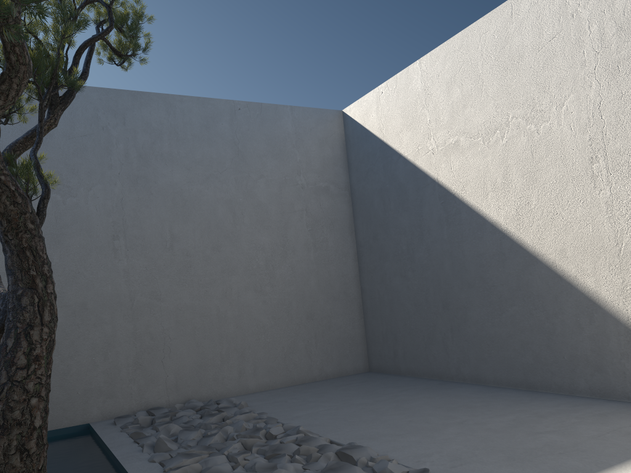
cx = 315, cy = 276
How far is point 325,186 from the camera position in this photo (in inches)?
219

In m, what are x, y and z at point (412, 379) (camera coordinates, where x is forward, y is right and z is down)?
(4.85, 0.86, 0.92)

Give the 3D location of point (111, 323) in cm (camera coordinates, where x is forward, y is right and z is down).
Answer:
(447, -167, 39)

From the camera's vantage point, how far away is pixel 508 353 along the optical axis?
4034mm

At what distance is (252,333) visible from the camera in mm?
5051

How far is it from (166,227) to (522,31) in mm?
3159

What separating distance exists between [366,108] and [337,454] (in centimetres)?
370

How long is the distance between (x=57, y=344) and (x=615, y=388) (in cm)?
397

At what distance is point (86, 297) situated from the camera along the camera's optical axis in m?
4.40

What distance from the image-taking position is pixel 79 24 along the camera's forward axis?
1910 millimetres

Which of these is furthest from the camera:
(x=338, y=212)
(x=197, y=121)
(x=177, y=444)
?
(x=338, y=212)

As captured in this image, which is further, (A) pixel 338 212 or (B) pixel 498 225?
(A) pixel 338 212

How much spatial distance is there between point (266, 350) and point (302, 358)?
391mm

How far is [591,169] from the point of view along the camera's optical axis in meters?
3.37

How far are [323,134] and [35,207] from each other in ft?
9.18

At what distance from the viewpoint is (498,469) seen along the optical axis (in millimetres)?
2321

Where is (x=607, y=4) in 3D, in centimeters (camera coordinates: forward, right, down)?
(321, 172, -161)

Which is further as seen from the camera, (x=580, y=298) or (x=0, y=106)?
(x=580, y=298)

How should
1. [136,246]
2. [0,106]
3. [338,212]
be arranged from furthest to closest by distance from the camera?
[338,212] → [136,246] → [0,106]

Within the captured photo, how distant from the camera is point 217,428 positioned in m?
3.63

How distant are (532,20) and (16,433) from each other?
150 inches

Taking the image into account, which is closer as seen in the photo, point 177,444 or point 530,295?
point 177,444

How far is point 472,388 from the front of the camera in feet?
13.7
